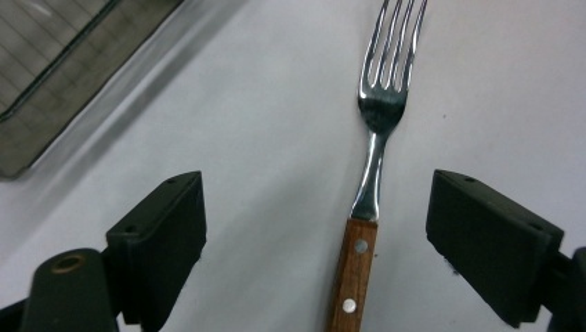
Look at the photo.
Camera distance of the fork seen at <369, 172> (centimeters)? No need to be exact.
14 cm
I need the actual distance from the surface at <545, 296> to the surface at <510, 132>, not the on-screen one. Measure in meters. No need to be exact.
0.11 m
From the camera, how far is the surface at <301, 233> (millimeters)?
142 mm
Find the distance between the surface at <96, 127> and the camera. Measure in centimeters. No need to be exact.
15 cm
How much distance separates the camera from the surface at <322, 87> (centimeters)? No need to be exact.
15 cm
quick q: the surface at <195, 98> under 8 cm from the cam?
No
